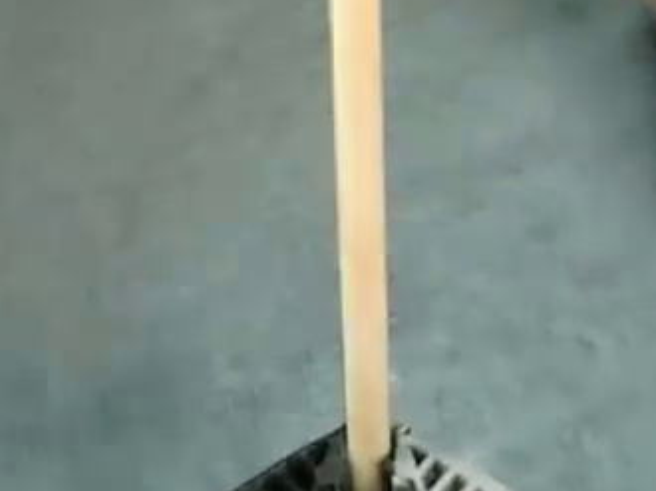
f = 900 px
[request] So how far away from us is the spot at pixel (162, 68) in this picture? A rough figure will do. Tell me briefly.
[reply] 308 mm or so.
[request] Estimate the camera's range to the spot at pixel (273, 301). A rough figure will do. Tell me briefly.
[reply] Approximately 273 mm.
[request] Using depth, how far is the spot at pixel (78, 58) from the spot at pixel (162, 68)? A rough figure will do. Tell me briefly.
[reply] Looks like 29 mm.
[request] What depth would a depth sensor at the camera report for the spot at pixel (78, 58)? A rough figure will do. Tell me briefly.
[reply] 314 mm from the camera.
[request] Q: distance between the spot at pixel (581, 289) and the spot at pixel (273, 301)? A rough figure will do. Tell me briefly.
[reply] Around 91 mm.
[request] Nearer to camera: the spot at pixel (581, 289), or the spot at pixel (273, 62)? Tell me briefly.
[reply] The spot at pixel (581, 289), it seems.
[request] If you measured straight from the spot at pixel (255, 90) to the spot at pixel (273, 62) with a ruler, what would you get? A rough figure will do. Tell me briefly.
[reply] Best guess: 11 mm.
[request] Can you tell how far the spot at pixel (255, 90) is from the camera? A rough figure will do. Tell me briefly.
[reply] Close to 297 mm.
